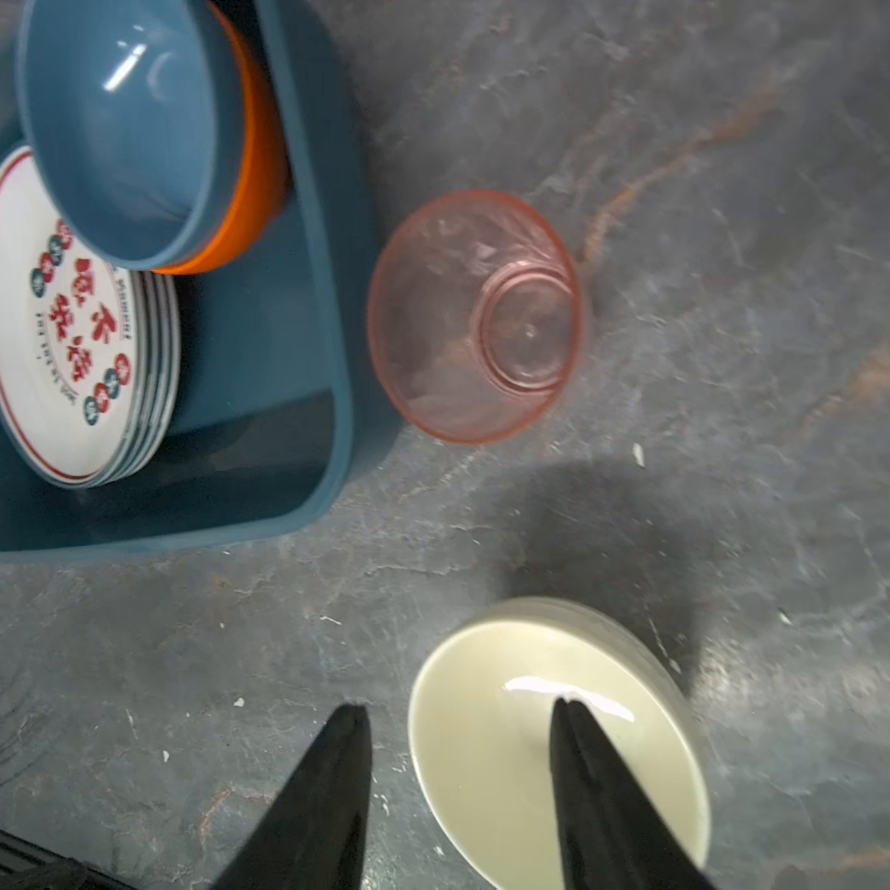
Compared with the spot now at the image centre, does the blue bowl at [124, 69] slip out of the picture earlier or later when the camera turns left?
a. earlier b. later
b
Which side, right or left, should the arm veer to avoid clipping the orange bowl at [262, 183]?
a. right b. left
a
